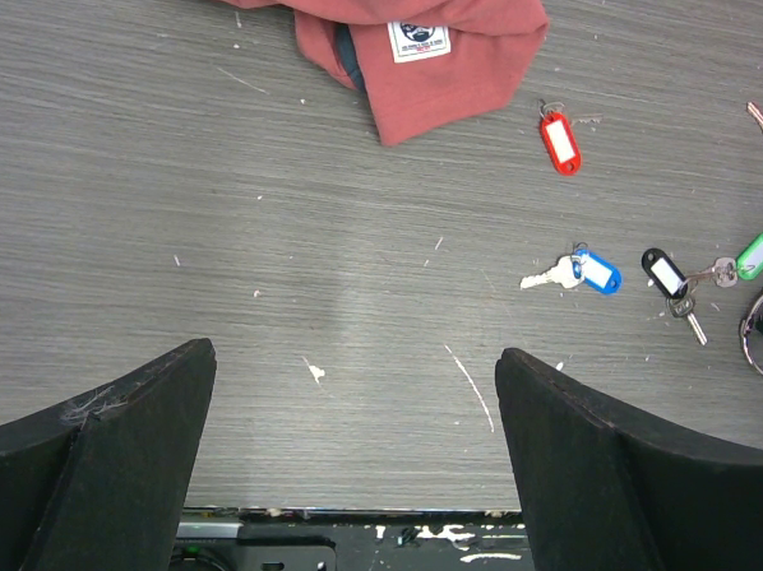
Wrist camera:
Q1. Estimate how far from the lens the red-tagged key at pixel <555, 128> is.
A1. ~37.4 cm

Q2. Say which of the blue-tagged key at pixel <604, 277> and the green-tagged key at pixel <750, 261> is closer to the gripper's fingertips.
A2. The blue-tagged key

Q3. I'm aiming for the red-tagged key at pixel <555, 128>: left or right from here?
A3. Right

